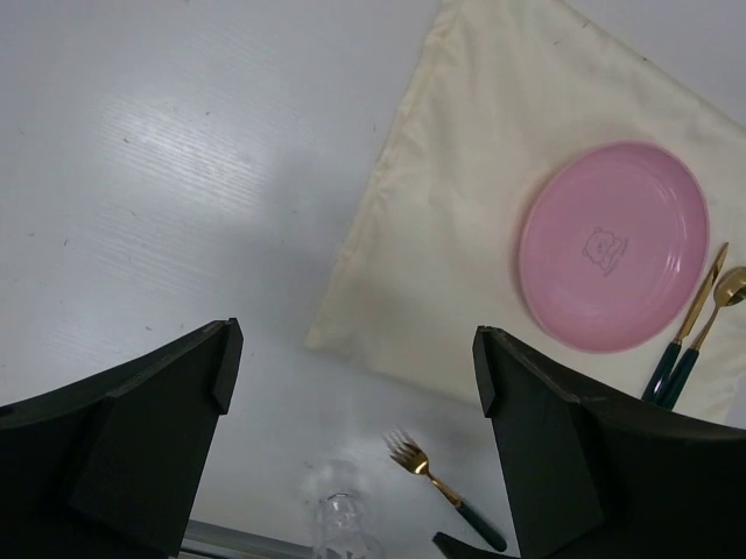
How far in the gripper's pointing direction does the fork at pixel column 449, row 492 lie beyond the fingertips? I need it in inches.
2.0 inches
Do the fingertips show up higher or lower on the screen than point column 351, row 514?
higher
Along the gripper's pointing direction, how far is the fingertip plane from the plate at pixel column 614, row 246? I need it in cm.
23.0 centimeters
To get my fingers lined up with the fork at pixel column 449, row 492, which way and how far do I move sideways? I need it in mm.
right by 83 millimeters
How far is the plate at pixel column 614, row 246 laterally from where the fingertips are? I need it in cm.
right by 24.0 centimeters
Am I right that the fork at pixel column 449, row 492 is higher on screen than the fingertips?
no
